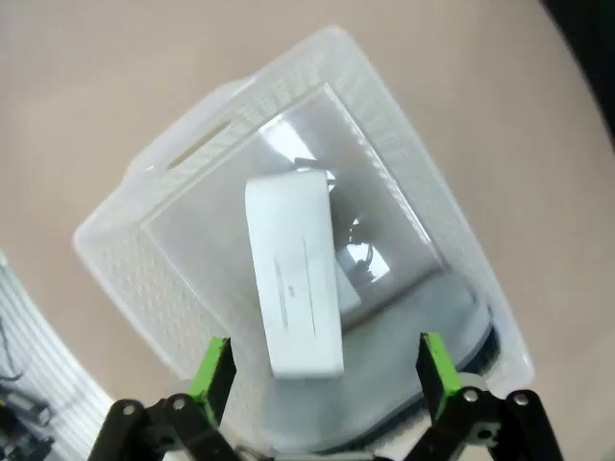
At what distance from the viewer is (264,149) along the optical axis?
254 mm

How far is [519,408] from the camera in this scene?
0.080 metres

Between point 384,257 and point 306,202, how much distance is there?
108mm

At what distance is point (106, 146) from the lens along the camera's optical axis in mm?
255

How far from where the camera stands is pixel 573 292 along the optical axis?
0.282 meters

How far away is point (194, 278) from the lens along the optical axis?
0.278m

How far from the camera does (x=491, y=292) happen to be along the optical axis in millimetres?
210

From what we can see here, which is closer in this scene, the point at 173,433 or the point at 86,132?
the point at 173,433

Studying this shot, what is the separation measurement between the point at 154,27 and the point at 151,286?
8.35 inches

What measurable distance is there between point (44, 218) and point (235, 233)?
0.656 feet

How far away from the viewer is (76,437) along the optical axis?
50.7 centimetres

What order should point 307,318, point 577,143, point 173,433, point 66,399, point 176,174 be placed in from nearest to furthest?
point 173,433, point 307,318, point 176,174, point 577,143, point 66,399

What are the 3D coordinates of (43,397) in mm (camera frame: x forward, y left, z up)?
(486, 518, -310)

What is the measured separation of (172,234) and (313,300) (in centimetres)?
13.7

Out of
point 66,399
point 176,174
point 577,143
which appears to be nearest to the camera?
point 176,174

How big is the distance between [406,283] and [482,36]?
223mm

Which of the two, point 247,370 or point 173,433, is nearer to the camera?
point 173,433

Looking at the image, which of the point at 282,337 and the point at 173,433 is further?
the point at 282,337

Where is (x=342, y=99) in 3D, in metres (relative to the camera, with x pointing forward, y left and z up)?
(0.241, -0.025, 0.103)

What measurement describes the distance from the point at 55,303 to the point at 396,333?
330mm

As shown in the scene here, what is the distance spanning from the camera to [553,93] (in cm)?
24.1

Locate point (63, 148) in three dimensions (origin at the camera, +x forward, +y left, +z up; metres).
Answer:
(0.254, 0.223, 0.082)

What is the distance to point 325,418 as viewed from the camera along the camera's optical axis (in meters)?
0.218
